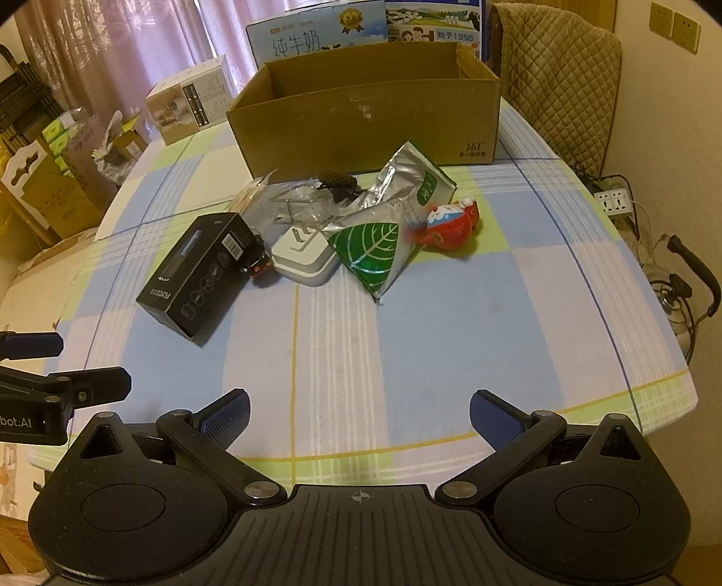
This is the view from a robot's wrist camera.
Need depth of the green leaf at column 384, row 235 from the camera. Report lengths in millimeters. Just the number.
305

I'd like to know which is nearer the camera: the black shaver box at column 201, row 272 or the power strip at column 616, row 203.
black shaver box

is the beige product box at column 189, row 105 behind the white charger at column 302, row 254 depth-wise
Yes.

I need to know: is the padded chair at column 560, row 76 nearer the camera than the open cardboard box at column 365, row 112 is?
No.

How much distance separates the camera from pixel column 454, row 113 (millimeters)? Just the number.
345

Is pixel column 502, row 554 nearer to the camera than pixel column 418, row 467, or the other way round?
pixel column 502, row 554

